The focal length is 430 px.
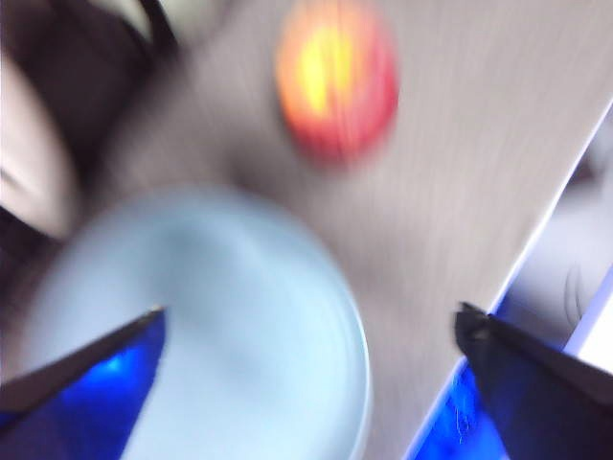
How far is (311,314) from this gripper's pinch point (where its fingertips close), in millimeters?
148

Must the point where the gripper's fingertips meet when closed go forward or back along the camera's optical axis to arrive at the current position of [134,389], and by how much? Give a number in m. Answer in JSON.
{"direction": "back", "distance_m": 0.049}

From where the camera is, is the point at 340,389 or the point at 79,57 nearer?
the point at 340,389

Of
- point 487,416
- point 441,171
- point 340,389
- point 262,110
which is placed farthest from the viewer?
point 262,110

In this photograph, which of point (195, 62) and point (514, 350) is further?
point (195, 62)

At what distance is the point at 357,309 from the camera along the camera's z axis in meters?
0.278

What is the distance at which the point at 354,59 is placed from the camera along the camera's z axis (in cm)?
25.0

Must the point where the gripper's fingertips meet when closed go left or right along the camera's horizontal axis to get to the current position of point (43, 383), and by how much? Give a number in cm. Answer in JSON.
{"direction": "left", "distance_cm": 4.2}

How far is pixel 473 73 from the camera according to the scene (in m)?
0.307

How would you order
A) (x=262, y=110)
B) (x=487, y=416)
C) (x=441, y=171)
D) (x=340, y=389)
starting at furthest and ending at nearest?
(x=262, y=110)
(x=441, y=171)
(x=340, y=389)
(x=487, y=416)

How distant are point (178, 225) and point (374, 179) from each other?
141mm

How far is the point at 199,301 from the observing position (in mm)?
290

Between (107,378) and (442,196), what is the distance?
252mm

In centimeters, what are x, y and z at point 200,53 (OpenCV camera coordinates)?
(-8.6, -13.5, 33.2)

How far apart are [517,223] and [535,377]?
229 mm

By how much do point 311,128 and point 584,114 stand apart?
7.39 inches

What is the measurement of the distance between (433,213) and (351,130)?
0.087 m

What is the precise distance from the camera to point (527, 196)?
0.942 ft

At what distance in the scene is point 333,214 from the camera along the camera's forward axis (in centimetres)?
29.7

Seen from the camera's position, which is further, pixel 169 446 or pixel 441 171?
pixel 441 171

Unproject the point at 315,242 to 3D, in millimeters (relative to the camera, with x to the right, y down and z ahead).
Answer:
(1, 8, 293)

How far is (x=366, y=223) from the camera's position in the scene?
294 millimetres

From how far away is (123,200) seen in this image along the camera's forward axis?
316 mm

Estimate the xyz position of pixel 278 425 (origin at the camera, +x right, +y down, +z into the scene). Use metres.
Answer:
(-0.022, 0.119, 0.266)

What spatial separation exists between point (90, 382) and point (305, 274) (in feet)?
0.703

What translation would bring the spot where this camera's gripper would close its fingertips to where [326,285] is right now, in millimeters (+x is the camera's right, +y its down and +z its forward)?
(8, 9, 150)

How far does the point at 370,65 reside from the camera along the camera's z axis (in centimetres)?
24.9
